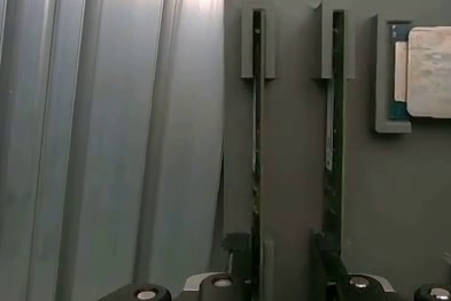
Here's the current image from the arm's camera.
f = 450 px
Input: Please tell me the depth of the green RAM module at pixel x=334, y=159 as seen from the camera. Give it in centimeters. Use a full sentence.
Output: The z-distance from the camera to the green RAM module at pixel x=334, y=159 is 21.1 cm.
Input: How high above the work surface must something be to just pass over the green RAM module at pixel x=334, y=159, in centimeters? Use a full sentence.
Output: Measured up from the work surface, the highest point of the green RAM module at pixel x=334, y=159 is at 3.0 cm.
